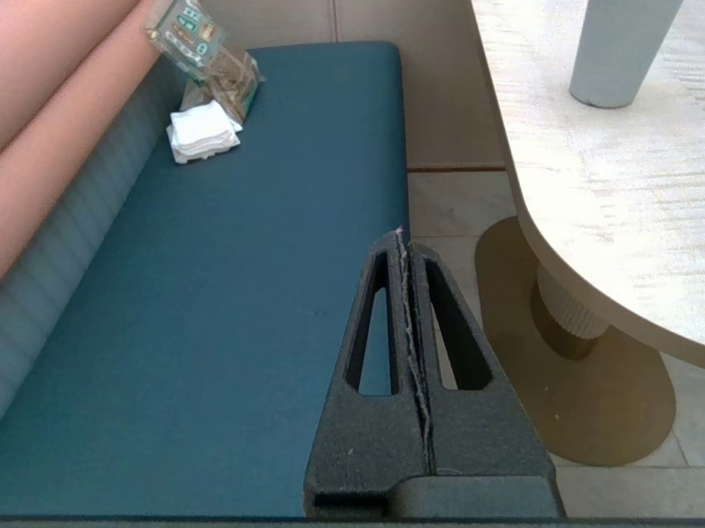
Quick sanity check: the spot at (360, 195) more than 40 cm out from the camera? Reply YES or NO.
YES
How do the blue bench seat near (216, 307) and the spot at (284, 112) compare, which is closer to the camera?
Going with the blue bench seat near (216, 307).
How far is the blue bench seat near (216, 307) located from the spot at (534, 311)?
About 82 cm, straight-line.
